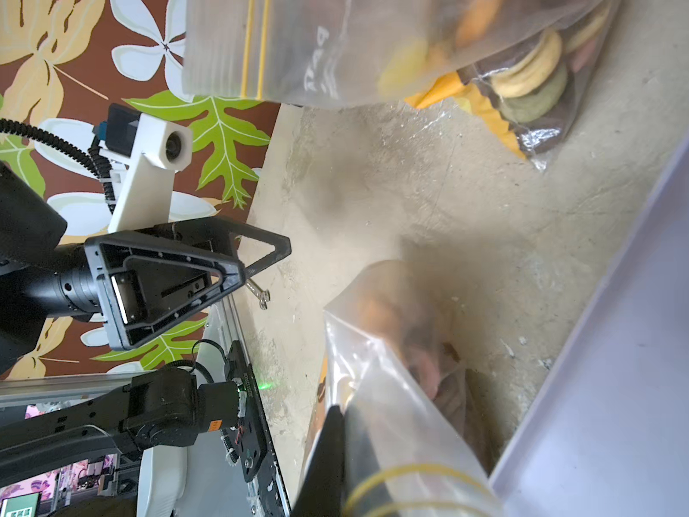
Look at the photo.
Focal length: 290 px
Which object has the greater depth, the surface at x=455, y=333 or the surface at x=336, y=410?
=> The surface at x=455, y=333
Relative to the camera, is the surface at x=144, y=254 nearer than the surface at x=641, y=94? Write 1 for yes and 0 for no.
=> 0
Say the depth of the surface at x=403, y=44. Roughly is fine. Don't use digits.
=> Five inches
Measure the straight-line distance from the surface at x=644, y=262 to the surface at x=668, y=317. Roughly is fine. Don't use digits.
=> One inch
